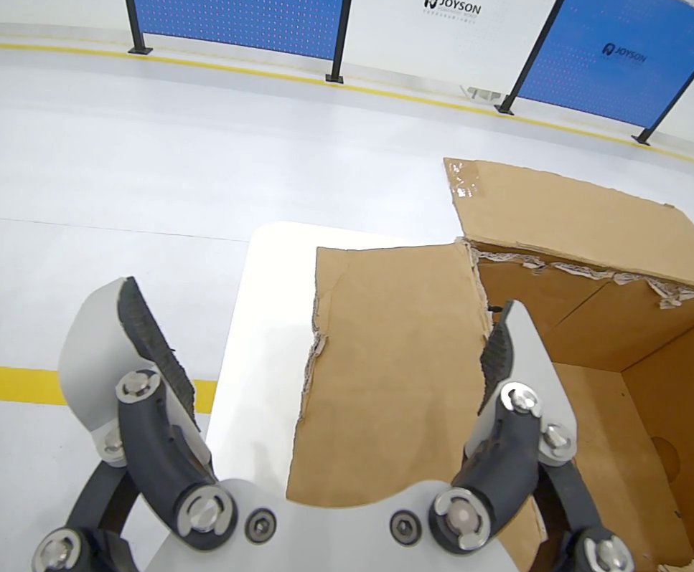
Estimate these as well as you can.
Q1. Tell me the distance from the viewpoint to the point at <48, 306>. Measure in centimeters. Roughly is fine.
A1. 99 cm or so.

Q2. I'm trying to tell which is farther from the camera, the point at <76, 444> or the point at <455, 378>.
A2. Looks like the point at <76, 444>.

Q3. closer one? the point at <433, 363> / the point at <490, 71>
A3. The point at <433, 363> sits closer.

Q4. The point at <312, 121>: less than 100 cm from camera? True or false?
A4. false

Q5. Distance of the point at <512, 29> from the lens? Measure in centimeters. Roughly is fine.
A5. Looks like 239 cm.

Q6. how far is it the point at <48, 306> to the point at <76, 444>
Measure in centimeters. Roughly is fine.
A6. It's about 46 cm.

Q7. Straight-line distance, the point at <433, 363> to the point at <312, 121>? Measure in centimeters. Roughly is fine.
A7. Around 220 cm, point to point.

